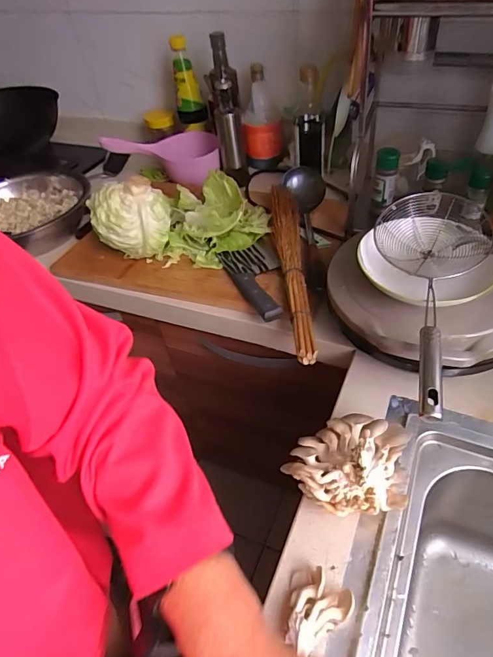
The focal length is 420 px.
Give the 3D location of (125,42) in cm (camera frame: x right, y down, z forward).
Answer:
(-31.3, -75.5, 112.5)

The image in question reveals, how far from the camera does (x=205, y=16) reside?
97.4 cm

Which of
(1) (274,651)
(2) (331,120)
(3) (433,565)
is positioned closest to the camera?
(1) (274,651)

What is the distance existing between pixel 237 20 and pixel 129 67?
36.8 centimetres

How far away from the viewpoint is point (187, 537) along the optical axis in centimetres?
25.7

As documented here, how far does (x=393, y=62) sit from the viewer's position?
2.161 feet

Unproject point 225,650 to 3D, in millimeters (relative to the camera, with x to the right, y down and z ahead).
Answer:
(-11, 177, 232)

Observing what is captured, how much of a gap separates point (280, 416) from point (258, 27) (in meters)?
0.89

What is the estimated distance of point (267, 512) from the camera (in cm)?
120.0

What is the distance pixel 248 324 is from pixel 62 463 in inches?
16.08

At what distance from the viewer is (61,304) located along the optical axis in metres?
0.27

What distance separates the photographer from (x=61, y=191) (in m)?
0.98

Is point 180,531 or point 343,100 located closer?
point 180,531

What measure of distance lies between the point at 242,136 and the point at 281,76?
248mm

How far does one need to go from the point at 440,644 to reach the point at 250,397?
0.53 meters

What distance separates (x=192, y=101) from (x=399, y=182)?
551 mm

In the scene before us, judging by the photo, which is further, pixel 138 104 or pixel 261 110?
pixel 138 104

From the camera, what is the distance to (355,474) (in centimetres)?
40.1

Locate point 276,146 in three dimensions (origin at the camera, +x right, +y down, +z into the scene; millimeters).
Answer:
(78, -442, 1007)

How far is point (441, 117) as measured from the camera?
2.464 feet

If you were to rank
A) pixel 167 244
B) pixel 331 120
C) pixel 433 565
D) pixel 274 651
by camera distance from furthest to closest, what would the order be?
pixel 331 120
pixel 167 244
pixel 433 565
pixel 274 651

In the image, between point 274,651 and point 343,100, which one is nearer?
point 274,651

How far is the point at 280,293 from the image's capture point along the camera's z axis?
26.04 inches
